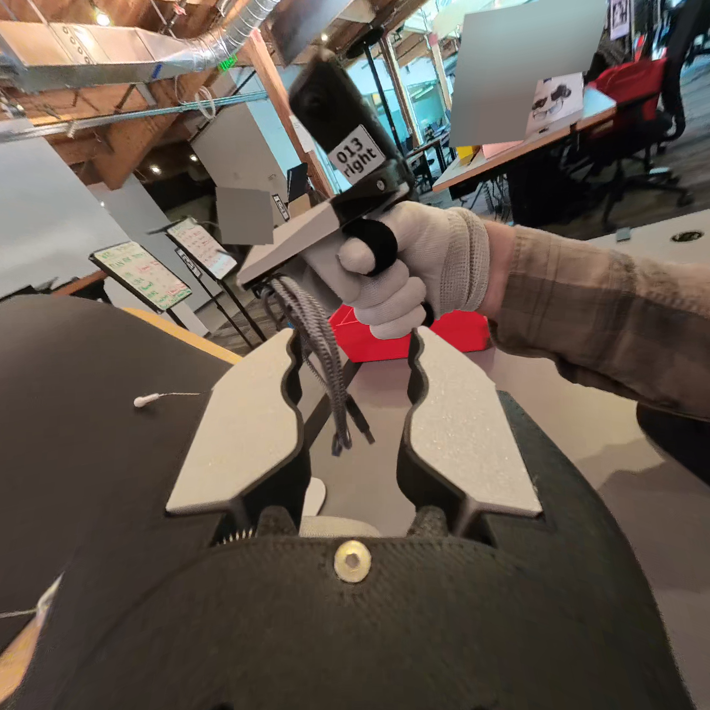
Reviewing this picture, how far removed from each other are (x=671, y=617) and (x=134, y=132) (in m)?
7.318

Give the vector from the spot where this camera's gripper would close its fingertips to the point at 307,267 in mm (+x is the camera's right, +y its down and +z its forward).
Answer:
(-32, -47, 54)

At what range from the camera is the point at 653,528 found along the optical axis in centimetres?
23.1

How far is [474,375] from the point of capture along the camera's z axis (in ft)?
0.315

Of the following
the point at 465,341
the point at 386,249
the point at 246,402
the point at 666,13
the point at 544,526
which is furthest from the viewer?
the point at 666,13

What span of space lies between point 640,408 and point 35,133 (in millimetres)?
5439

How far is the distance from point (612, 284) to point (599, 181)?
297.0 centimetres

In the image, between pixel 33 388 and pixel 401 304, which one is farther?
pixel 33 388

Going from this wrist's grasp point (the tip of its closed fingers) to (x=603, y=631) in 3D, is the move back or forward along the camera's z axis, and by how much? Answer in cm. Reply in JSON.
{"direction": "back", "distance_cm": 9.8}

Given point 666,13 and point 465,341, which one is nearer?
point 465,341

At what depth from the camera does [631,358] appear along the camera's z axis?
0.703ft

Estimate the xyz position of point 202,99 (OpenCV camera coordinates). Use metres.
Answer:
(-2.380, -3.994, 4.659)

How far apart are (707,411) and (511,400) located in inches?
9.34

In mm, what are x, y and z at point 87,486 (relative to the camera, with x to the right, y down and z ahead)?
(-238, 117, 265)

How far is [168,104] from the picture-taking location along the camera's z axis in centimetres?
446.1

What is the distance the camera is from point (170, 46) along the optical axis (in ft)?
9.867

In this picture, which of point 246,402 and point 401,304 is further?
point 401,304

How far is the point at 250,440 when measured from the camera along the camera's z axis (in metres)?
0.074

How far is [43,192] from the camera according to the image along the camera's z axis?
3.375 m

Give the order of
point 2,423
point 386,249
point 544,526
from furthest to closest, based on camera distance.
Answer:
point 2,423, point 386,249, point 544,526

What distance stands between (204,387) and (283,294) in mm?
263

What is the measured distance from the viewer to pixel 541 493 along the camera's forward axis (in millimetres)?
63

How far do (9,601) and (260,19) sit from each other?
4746 millimetres

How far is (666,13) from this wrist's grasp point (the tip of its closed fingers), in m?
3.392

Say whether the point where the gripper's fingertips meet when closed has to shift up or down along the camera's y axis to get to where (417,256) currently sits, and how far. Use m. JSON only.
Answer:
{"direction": "up", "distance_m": 0.060}

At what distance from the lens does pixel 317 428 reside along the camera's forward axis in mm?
514

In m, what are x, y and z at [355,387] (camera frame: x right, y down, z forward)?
(0.001, 0.061, 0.557)
